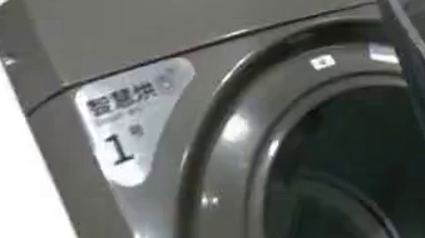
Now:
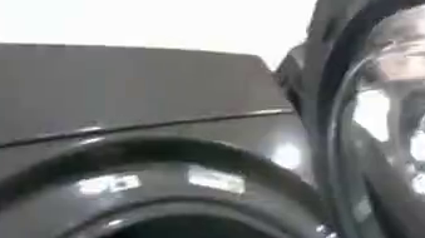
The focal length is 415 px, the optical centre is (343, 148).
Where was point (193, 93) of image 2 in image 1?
out of view
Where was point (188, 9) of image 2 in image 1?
out of view
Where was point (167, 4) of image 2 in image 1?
out of view
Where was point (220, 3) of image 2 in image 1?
out of view
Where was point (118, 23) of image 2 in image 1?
out of view
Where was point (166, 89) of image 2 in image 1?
out of view
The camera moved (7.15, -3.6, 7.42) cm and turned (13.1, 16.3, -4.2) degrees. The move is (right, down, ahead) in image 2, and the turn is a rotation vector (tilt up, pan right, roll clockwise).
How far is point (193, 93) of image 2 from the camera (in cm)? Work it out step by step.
Match in image 1: out of view, so can't triangulate
Depth ≈ 62.9 cm
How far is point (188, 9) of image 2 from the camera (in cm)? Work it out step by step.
Match in image 1: out of view, so can't triangulate
Depth ≈ 219.6 cm
